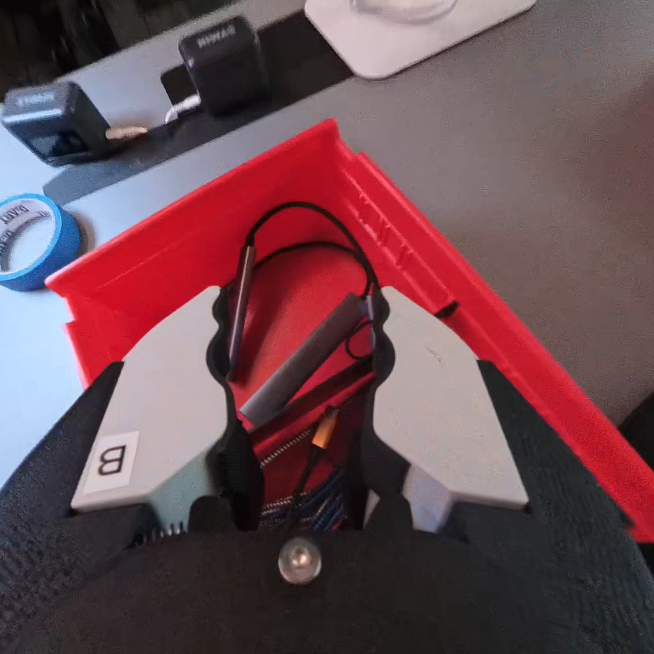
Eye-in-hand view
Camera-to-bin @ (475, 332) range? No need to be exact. 211 millimetres.
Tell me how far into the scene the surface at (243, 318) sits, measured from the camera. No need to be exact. 267 millimetres.
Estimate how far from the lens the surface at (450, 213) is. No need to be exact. 323 millimetres.
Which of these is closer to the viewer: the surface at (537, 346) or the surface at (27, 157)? The surface at (537, 346).
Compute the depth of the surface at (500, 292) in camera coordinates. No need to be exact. 299 millimetres.
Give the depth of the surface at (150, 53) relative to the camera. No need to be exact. 407 millimetres.
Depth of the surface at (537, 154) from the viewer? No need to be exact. 336 millimetres.
